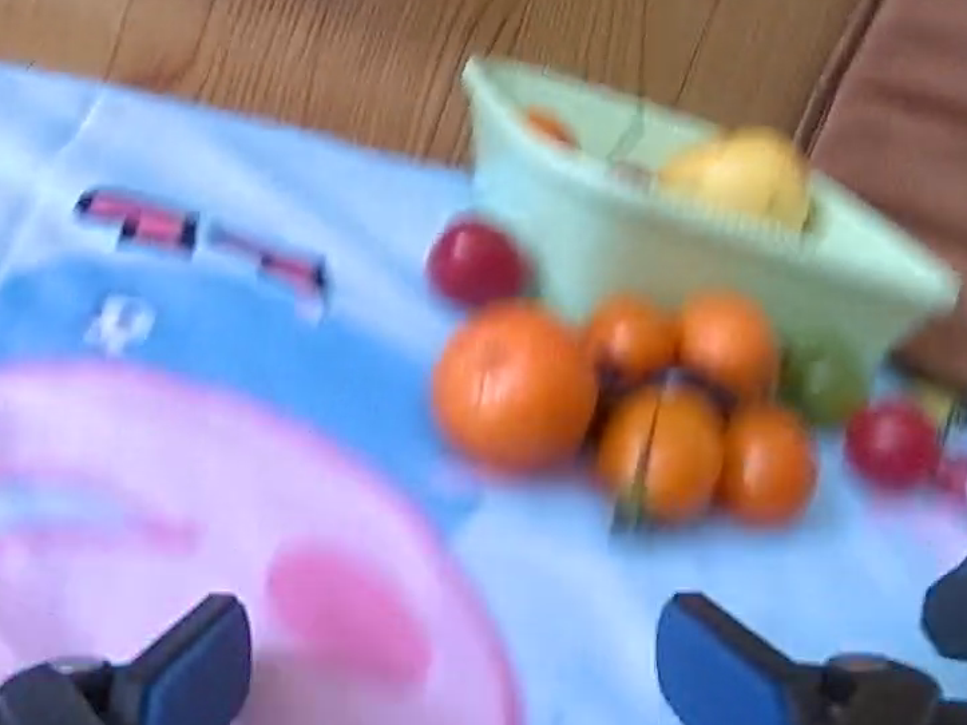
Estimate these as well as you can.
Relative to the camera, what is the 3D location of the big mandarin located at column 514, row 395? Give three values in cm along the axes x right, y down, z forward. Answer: (1.0, 0.3, 22.4)
